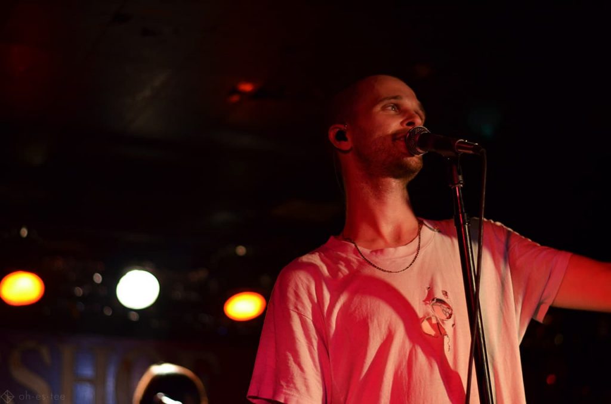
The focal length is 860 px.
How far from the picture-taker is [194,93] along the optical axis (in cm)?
559

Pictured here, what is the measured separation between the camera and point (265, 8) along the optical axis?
4.57 meters

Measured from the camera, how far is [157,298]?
6.82m

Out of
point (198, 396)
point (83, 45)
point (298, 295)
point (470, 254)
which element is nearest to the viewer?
point (470, 254)

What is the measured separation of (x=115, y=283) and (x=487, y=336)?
473 cm

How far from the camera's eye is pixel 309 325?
8.04 ft

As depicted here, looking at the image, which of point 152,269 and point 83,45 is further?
point 152,269

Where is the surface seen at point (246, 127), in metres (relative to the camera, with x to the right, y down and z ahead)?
(-0.42, -0.53, 6.11)

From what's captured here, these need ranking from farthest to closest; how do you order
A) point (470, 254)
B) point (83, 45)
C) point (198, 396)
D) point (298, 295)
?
point (198, 396) > point (83, 45) > point (298, 295) > point (470, 254)

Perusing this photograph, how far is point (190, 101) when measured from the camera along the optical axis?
5695 mm

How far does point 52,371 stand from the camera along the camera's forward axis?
6.48 m

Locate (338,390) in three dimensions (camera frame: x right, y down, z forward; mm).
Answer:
(90, 525, 2387)

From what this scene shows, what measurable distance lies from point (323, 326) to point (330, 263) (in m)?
0.23

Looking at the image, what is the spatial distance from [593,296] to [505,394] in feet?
1.23

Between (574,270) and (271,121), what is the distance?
3.81 metres

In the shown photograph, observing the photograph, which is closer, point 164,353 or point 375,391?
point 375,391

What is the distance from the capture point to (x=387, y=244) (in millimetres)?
2658

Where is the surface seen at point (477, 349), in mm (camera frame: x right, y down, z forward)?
(415, 356, 2066)

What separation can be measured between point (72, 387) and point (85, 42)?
2.85 m

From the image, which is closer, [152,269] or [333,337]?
[333,337]

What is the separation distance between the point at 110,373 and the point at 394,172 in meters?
4.63

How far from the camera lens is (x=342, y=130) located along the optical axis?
114 inches

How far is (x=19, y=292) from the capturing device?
20.7 feet
